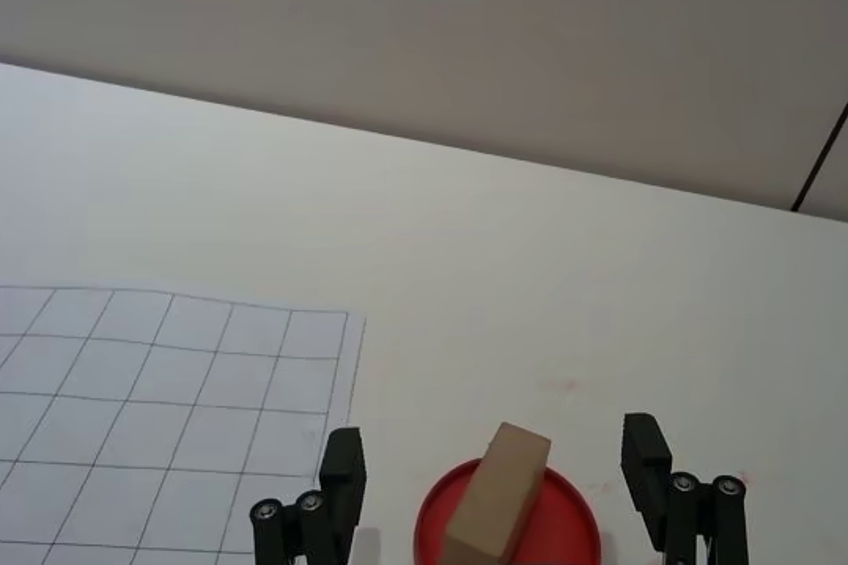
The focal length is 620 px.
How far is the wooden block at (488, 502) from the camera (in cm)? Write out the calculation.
Actual size: about 2.1 cm
Endpoints: (465, 492), (525, 519)
Size in pixels = sqrt((525 - 465)^2 + (519 - 492)^2) = 66 px
Distance = focal length * actual size / size in pixels = 620 * 2.1 / 66 = 19.7 cm
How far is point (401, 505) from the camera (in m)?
0.237
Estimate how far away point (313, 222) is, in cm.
33.1
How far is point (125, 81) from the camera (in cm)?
41.1
